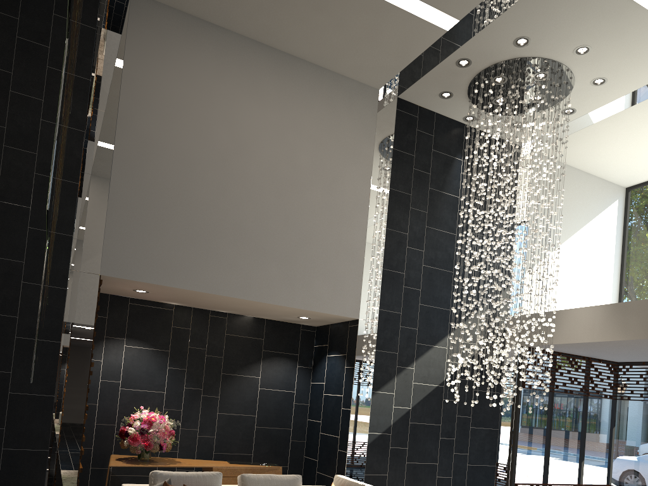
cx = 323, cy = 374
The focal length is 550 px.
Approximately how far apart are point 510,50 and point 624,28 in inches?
46.0

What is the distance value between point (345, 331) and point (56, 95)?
4.27 metres

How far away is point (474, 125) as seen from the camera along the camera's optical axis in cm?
809

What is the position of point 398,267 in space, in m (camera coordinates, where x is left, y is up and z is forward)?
(-1.03, 1.46, 7.53)

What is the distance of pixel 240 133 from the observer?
256 inches

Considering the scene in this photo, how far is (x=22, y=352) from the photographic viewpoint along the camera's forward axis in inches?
216

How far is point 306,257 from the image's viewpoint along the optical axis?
6899mm

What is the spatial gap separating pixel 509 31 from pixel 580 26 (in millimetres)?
728

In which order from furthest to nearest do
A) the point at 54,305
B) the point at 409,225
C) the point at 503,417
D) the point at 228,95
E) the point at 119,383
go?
the point at 503,417, the point at 409,225, the point at 119,383, the point at 228,95, the point at 54,305

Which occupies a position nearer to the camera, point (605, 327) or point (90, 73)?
point (90, 73)

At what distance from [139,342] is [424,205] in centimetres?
436

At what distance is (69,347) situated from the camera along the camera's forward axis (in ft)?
18.6

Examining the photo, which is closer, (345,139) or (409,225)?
(345,139)

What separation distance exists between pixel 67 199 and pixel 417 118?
4801 millimetres

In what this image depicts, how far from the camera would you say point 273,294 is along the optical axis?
6.69 meters

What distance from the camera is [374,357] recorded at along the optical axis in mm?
7356

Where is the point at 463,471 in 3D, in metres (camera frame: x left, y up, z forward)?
(-2.06, -1.43, 8.06)

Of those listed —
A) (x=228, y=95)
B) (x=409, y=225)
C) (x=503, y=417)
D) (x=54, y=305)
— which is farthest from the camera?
(x=503, y=417)

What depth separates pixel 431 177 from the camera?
7.79m

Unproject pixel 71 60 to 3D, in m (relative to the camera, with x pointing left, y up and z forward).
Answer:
(1.17, 1.45, 2.52)

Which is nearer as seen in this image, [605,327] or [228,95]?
[228,95]

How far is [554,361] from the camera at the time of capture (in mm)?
8763

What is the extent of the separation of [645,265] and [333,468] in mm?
6474
